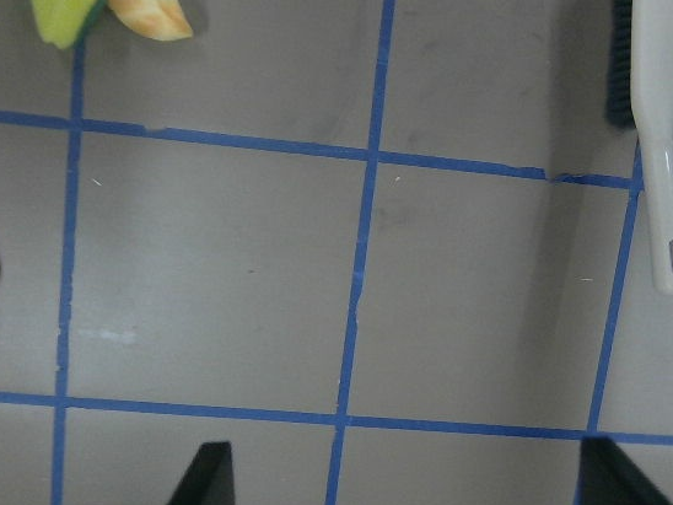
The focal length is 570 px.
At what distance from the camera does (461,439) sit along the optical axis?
0.525 m

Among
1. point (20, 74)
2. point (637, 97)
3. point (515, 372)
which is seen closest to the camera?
point (637, 97)

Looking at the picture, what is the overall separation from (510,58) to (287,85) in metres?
0.189

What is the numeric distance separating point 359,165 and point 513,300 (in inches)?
7.27

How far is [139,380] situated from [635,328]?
450 mm

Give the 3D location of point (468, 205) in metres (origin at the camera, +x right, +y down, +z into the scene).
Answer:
(0.115, -0.041, 0.490)

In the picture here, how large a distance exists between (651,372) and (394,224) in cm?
28.3

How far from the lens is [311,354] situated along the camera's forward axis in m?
0.508

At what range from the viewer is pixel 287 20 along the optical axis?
1.512 feet

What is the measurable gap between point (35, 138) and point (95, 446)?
0.886 feet

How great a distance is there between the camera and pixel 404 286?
50.0cm

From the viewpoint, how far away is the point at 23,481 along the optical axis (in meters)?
0.519

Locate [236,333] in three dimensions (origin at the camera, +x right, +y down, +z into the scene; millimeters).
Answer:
(-87, 71, 503)

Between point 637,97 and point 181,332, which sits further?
point 181,332

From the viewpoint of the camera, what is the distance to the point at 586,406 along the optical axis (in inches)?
20.63

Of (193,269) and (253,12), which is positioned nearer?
(253,12)

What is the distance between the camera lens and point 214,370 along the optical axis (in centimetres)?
50.8

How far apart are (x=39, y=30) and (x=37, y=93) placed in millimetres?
50

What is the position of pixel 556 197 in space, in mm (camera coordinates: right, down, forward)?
(194, -49, 491)

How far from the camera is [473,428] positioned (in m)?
0.524

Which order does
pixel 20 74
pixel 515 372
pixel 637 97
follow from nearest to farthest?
pixel 637 97
pixel 20 74
pixel 515 372

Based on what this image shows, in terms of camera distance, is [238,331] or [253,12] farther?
[238,331]

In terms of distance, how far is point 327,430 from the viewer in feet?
1.706
